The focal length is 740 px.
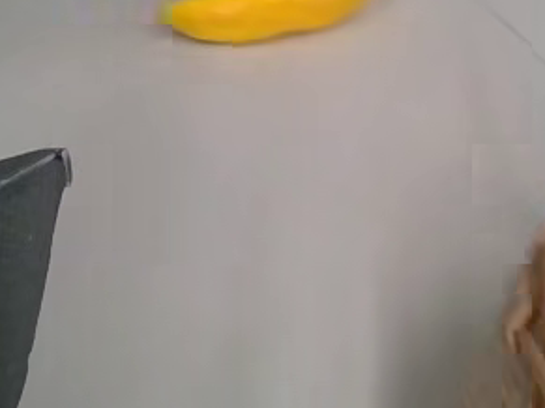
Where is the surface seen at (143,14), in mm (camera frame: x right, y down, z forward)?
(-77, -114, 434)

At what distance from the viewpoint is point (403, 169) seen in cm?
36.6

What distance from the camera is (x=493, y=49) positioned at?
43.6 cm

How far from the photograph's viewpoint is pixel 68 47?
41.0 centimetres

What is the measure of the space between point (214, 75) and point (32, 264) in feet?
1.054

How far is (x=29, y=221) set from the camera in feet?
0.289

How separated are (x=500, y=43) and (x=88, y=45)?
0.245 metres

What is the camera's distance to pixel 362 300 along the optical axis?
1.026 feet

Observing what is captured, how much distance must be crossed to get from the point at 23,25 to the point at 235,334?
235 mm

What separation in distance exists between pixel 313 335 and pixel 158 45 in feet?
0.657

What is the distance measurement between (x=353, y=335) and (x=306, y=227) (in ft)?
0.187

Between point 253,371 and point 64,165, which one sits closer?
point 64,165

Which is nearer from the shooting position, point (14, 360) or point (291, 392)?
point (14, 360)

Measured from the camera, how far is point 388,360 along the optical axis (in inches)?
11.60

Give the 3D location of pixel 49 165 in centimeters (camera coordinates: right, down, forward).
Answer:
(-2.8, -0.5, 9.5)

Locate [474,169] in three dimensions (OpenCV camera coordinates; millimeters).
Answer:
(101, -18, 369)

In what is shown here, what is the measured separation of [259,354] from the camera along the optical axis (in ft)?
0.968

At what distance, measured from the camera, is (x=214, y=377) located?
0.288 metres

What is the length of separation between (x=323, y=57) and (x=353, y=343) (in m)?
0.185

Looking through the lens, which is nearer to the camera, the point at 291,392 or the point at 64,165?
the point at 64,165

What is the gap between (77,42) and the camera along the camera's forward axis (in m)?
0.413
